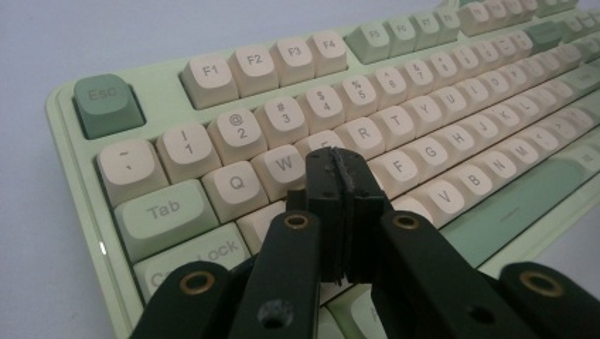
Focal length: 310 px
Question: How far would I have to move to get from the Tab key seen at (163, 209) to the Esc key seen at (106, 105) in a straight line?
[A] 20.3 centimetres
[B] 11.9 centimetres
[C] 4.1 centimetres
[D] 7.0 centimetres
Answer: C

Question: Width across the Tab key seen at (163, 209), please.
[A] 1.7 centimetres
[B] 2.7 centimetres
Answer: A

